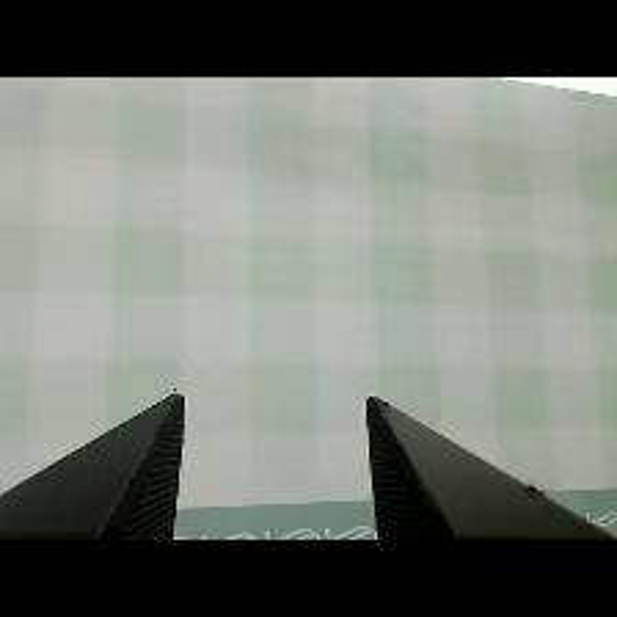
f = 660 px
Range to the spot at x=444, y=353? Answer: Approximately 40.9 centimeters
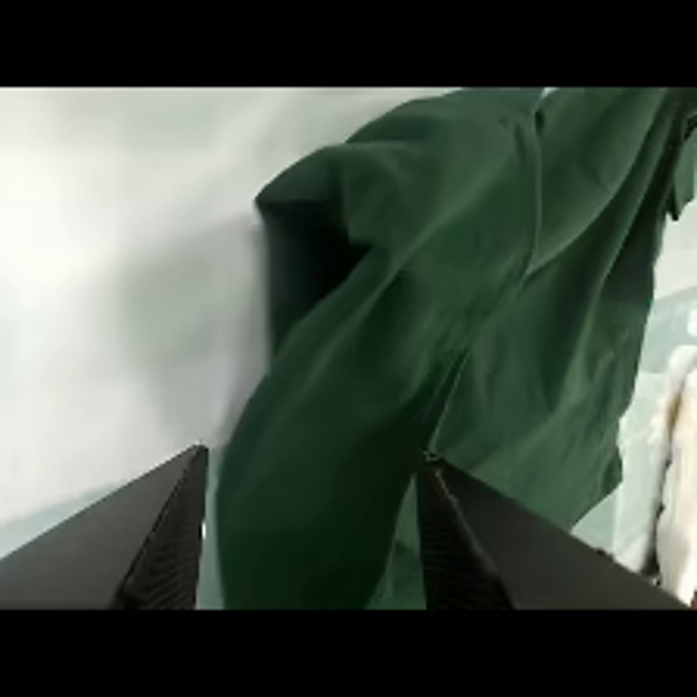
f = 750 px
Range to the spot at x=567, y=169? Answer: Approximately 39.8 centimeters
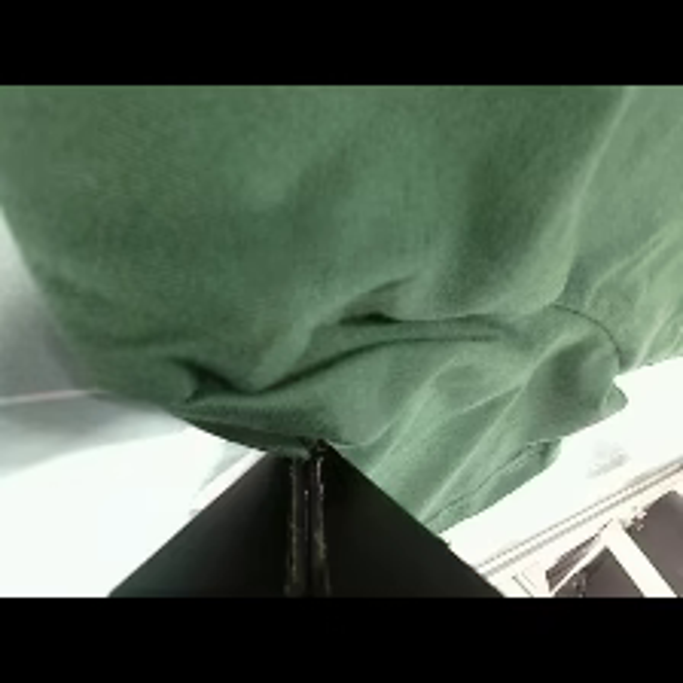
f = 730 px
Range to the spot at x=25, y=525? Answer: Approximately 14.7 centimeters
